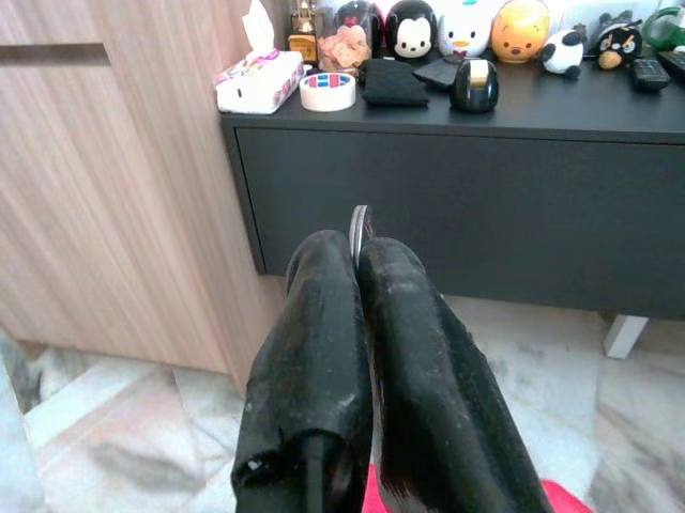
distance from camera to the black tape dispenser at 473,87 in inches? A rough figure will do. Answer: 25 in
Depth order question: does the surface at 401,316 come after the surface at 368,120 going away from the camera? Yes or no? Answer: No
Does the gap between the lens and the tissue box at 258,81 exceed 16 in? Yes or no? Answer: Yes
If you stretched a string from the black tape dispenser at 473,87 straight to the tissue box at 258,81, how long would it be in inches? A rough figure will do. Answer: 13 in
I'm checking: the surface at 286,122 further than 10 in from the camera? Yes or no? Answer: Yes
Camera-to-surface at 350,113 range in inches? A rough figure will do. Answer: 26 in
